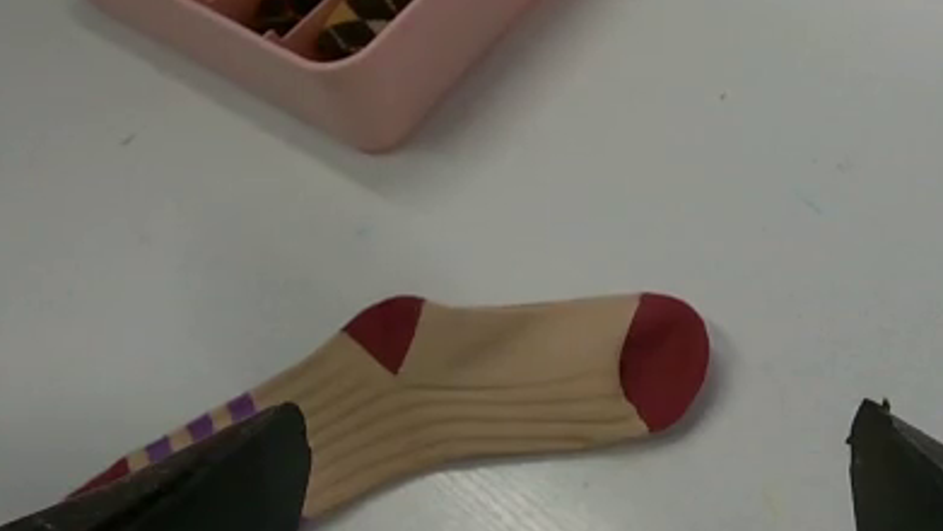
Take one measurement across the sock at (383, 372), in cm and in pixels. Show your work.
True size ≈ 8.9 cm
Edge pixels: (368, 309), (408, 474)
Size in pixels = √((408 − 368)² + (474 − 309)²) = 170 px
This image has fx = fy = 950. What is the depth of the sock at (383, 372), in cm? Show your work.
Depth = focal length × true size / size in pixels = 950 × 8.9 / 170 = 49.7 cm
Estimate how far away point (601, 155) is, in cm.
54.1
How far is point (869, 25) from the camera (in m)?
0.571
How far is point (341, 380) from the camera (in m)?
0.476
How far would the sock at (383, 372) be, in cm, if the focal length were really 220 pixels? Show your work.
Depth = focal length × true size / size in pixels = 220 × 8.9 / 170 = 11.5 cm
